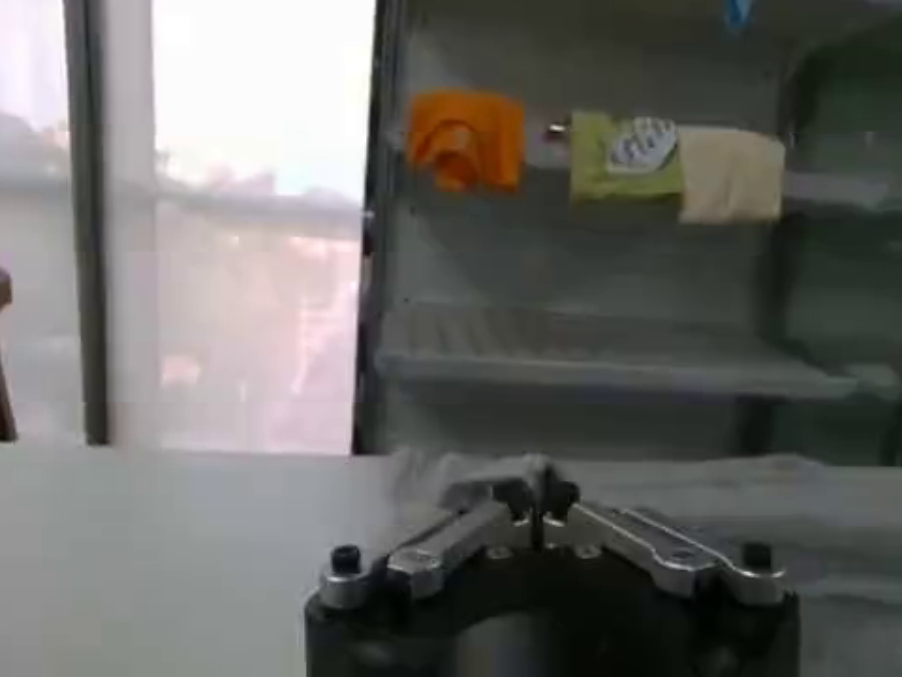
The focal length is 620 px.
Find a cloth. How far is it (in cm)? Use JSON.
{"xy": [465, 123], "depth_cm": 94.3}
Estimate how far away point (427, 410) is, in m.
1.423
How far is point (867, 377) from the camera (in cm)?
116.3
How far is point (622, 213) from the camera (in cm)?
139.8
